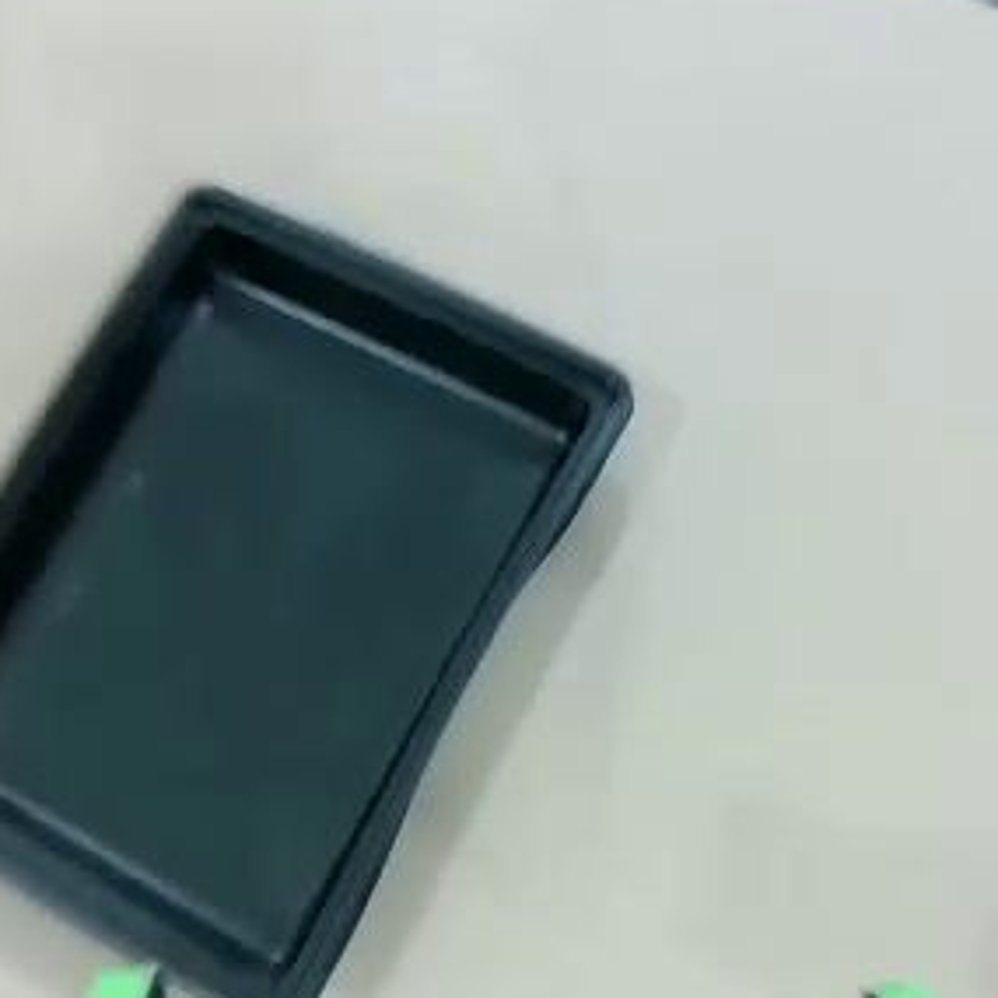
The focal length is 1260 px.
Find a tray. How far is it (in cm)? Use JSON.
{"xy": [180, 681], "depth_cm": 33.5}
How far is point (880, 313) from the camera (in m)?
0.351
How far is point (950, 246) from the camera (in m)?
0.355
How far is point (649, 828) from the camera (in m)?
0.328
